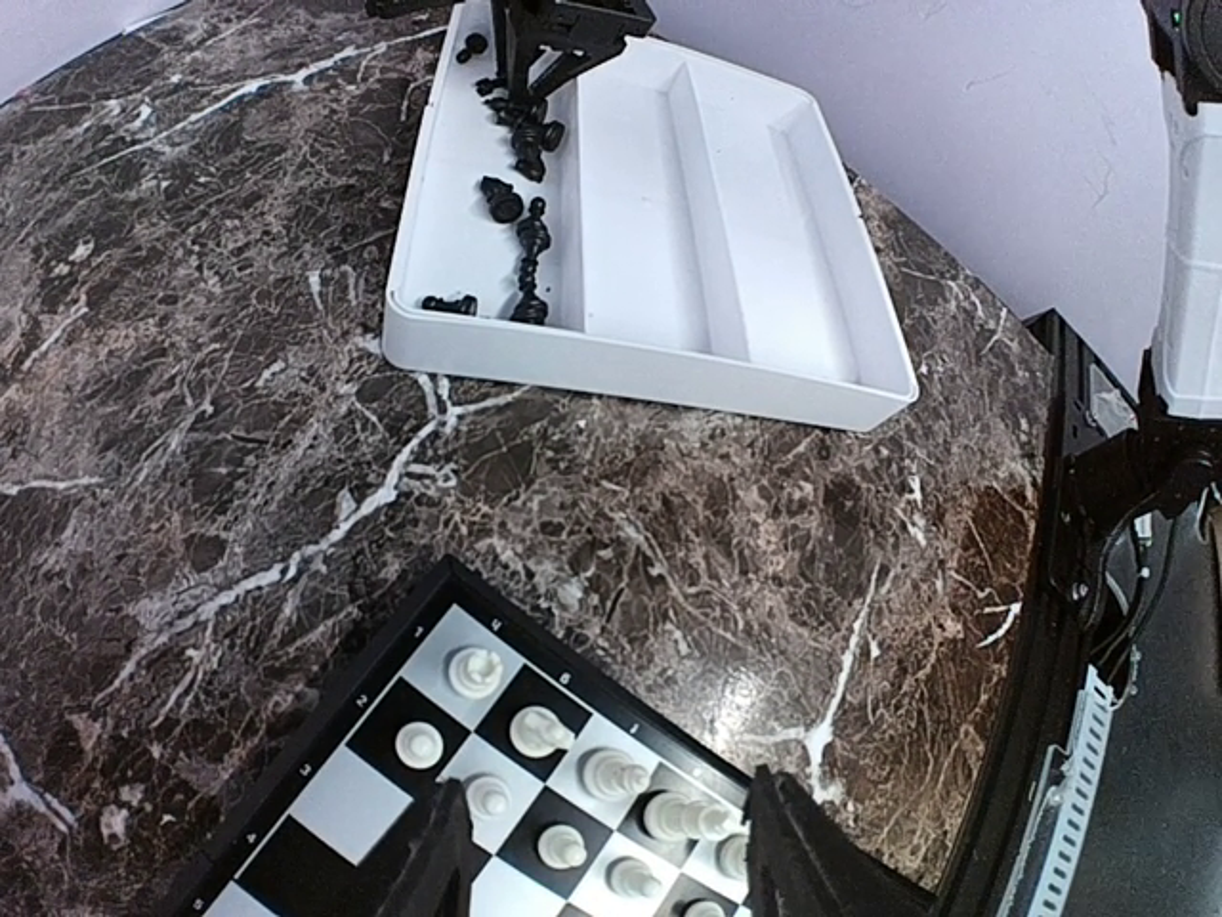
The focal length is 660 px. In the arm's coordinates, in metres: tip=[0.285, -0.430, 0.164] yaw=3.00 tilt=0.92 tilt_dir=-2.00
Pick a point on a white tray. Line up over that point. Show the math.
White tray: at (711, 277)
Going straight down, the gripper lands at: (471, 779)
Gap right in the image ≈ 0.111 m
Gap up in the image ≈ 0.245 m
Image right, in the arm's axes = (cos(yaw), sin(yaw)) = (cos(3.00), sin(3.00)) = (-0.990, 0.141)
Image up, in the arm's axes = (-sin(yaw), cos(yaw)) = (-0.141, -0.990)
Move = gap right × image right + gap up × image up = 0.111 × (-0.990, 0.141) + 0.245 × (-0.141, -0.990) = (-0.144, -0.227) m
New position = tip + move = (0.285, -0.430) + (-0.144, -0.227) = (0.141, -0.657) m
Length of the move = √((-0.144)² + (-0.227)²) = 0.269 m
Lined up to begin with (within 0.02 m)? 0.269 ≥ 0.02, so no
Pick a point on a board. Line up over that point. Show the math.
Board: at (337, 788)
Going straight down, the gripper lands at: (471, 779)
Gap right in the image ≈ -0.048 m
Gap up in the image ≈ -0.006 m
Image right, in the arm's axes = (cos(yaw), sin(yaw)) = (cos(3.00), sin(3.00)) = (-0.990, 0.141)
Image up, in the arm's axes = (-sin(yaw), cos(yaw)) = (-0.141, -0.990)
Move = gap right × image right + gap up × image up = -0.048 × (-0.990, 0.141) + (-0.006) × (-0.141, -0.990) = (0.048, -0.001) m
New position = tip + move = (0.285, -0.430) + (0.048, -0.001) = (0.333, -0.431) m
Length of the move = √(0.048² + (-0.001)²) = 0.048 m
Lined up to begin with (within 0.02 m)? 0.048 ≥ 0.02, so no
